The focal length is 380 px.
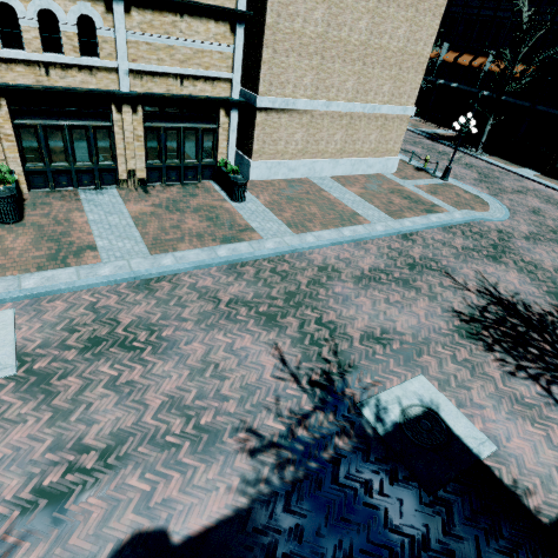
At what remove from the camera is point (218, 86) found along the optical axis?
1424 centimetres

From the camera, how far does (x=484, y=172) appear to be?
25.0 m

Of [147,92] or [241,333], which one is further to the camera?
[147,92]

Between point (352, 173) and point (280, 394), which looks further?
point (352, 173)

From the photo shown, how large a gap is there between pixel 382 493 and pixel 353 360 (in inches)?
119

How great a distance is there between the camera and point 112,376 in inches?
301

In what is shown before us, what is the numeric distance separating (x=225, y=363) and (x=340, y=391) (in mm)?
2577

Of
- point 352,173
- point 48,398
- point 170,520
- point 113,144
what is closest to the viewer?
point 170,520

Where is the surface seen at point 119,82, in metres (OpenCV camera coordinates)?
(-5.25, -6.48, 12.61)

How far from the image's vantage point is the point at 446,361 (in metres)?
9.28

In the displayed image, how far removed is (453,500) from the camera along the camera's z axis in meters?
6.45

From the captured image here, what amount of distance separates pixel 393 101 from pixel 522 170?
14146 millimetres

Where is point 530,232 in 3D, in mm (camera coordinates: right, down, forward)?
(11780, -2171, 17242)

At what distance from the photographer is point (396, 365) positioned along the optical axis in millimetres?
8942

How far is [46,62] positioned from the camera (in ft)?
37.7

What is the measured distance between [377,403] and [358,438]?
3.34 feet

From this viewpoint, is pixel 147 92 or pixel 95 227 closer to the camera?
pixel 95 227

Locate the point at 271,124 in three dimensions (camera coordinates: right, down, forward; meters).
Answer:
(-0.30, -6.65, 16.19)

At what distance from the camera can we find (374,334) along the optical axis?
976 cm

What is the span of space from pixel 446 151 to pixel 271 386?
2721 cm

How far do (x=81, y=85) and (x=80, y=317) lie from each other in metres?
8.01

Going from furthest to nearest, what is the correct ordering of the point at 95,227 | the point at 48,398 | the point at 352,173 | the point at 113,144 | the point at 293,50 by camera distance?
the point at 352,173 → the point at 293,50 → the point at 113,144 → the point at 95,227 → the point at 48,398

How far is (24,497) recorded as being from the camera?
18.7 ft
